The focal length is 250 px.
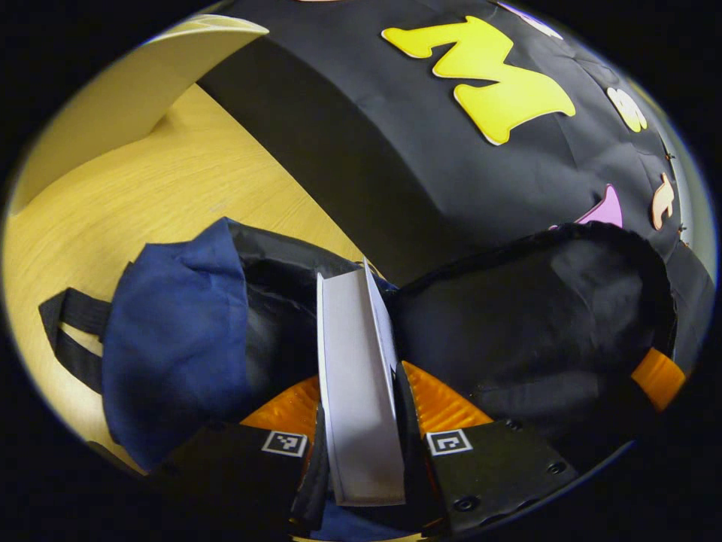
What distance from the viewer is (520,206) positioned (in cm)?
36.3

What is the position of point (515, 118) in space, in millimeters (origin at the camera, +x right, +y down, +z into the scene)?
(281, -321, 278)

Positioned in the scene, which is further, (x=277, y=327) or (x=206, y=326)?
(x=277, y=327)

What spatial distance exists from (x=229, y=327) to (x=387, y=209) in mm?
346

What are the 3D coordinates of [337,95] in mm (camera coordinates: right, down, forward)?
(-40, -323, 284)

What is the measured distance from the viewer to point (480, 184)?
361 millimetres

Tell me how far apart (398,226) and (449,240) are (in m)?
0.10

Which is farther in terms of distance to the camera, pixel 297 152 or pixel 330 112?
pixel 297 152

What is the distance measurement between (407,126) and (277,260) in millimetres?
327

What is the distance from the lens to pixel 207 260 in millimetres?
131

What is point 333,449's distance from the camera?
0.08 metres

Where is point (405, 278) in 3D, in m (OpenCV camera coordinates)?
(0.092, 0.018, 0.486)

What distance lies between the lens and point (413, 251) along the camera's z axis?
449 mm

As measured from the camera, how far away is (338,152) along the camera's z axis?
1.153ft

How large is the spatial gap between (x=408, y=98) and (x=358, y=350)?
0.41m

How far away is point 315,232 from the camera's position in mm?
370

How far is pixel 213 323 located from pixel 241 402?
6.0cm

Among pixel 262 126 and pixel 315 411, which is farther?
pixel 262 126

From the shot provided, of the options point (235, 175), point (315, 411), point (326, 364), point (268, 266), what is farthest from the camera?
point (235, 175)

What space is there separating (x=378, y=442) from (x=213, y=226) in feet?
0.58

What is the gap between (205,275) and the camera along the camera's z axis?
13.4cm

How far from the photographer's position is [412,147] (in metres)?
0.34

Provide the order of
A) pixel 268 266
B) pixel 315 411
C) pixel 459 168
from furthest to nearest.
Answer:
pixel 459 168, pixel 268 266, pixel 315 411
